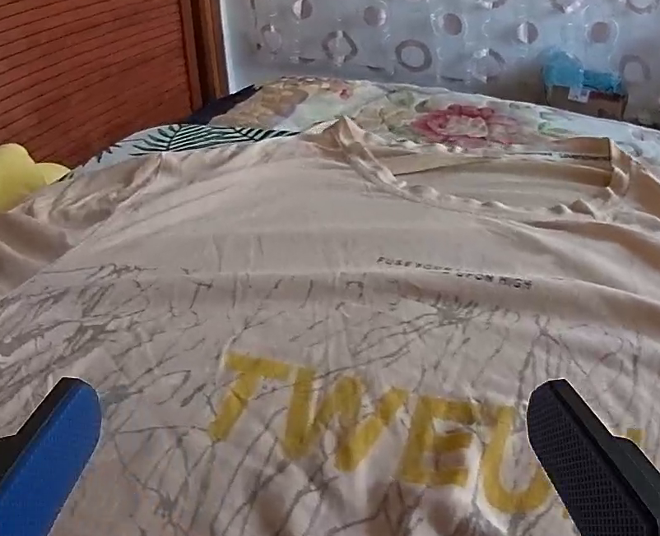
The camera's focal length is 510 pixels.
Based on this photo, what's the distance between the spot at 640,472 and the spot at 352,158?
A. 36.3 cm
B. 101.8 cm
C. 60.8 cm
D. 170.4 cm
A.
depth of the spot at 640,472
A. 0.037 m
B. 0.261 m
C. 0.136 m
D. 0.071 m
D.
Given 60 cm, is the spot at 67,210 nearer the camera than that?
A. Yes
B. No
A.
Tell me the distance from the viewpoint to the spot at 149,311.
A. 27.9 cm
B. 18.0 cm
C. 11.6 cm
A.
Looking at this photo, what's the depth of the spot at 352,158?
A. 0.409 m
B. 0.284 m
A.
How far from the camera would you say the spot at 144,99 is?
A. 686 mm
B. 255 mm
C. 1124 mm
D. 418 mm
C.
